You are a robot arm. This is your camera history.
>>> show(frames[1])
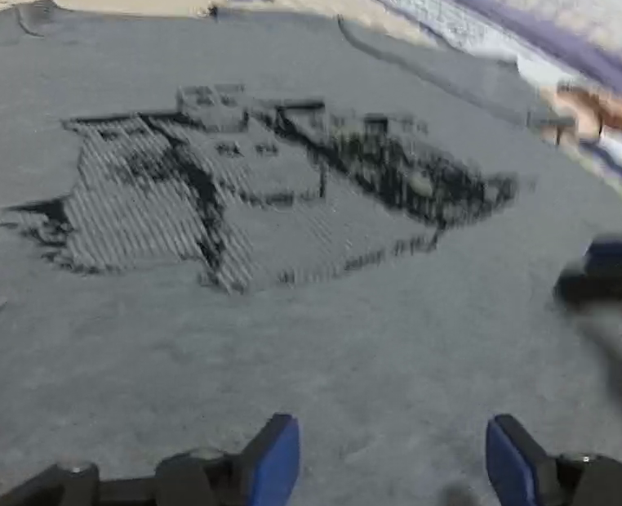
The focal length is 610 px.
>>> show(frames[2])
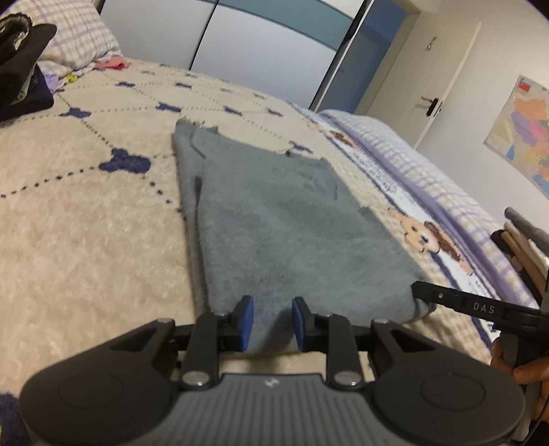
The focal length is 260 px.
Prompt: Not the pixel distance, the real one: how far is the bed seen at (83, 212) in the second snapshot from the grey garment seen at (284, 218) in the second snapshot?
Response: ~18.3 centimeters

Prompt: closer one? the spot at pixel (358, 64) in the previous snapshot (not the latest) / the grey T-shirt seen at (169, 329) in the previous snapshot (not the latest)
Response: The grey T-shirt seen at (169, 329) in the previous snapshot (not the latest)

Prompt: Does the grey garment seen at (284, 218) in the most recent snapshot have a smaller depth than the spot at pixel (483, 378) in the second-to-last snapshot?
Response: No

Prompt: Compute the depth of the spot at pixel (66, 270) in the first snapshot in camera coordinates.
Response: ~19.8 centimeters

